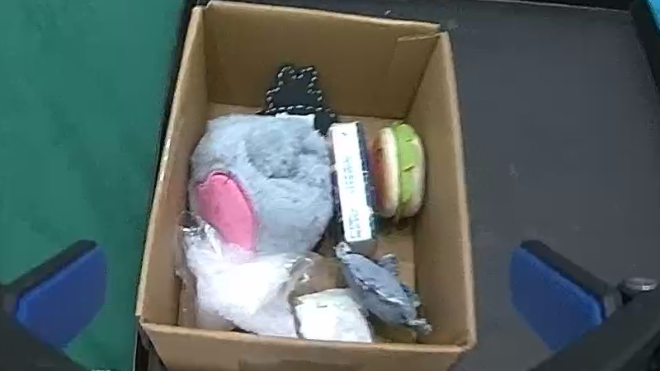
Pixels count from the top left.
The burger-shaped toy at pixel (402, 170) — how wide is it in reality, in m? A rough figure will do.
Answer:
Around 0.03 m, I'd say.
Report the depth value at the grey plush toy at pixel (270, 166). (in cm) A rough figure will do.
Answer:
34 cm, roughly.
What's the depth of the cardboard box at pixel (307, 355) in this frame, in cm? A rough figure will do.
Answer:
Its depth is about 26 cm.
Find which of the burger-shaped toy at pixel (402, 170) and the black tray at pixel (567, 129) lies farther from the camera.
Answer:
That's the black tray.
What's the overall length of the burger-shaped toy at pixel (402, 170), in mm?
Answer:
That's around 62 mm.
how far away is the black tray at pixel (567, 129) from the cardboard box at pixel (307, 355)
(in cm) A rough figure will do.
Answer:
30 cm or so.
